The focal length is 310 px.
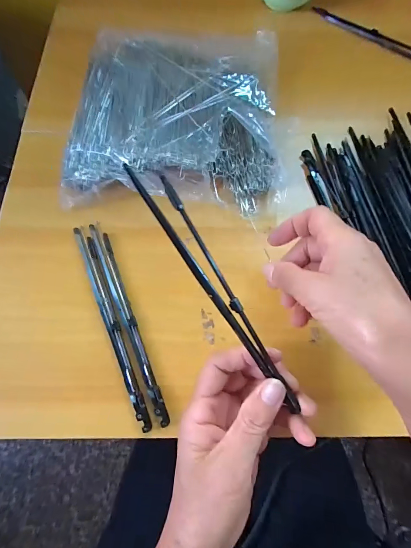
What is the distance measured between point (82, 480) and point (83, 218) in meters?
0.635

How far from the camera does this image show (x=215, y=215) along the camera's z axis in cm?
29.1

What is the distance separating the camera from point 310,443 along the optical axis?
19.6cm

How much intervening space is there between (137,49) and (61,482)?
0.802 m

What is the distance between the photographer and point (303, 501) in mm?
353

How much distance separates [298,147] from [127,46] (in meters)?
0.217

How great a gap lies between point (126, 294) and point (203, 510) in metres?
0.168

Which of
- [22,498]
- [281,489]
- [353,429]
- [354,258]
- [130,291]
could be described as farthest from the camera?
[22,498]

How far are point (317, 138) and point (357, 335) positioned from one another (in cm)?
24.4

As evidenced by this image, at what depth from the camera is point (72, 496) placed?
25.87 inches

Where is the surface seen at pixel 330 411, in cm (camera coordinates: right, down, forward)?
(9.9, 10.9, 24.6)

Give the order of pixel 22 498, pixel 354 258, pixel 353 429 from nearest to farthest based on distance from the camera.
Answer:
pixel 354 258 → pixel 353 429 → pixel 22 498

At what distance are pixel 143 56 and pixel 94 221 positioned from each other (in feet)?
0.626

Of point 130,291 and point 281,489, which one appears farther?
point 281,489

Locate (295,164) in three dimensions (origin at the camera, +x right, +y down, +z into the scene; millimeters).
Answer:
(96, -117, 329)

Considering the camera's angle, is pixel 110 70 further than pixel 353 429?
Yes

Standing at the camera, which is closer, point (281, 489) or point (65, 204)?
point (65, 204)

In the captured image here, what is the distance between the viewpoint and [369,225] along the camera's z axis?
0.955 ft

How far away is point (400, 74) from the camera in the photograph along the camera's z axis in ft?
1.221

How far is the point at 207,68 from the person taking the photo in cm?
33.7

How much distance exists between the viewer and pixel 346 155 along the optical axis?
1.075 feet

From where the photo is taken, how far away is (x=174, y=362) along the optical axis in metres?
0.256

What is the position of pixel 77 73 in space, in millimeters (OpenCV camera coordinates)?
(-148, -231, 356)
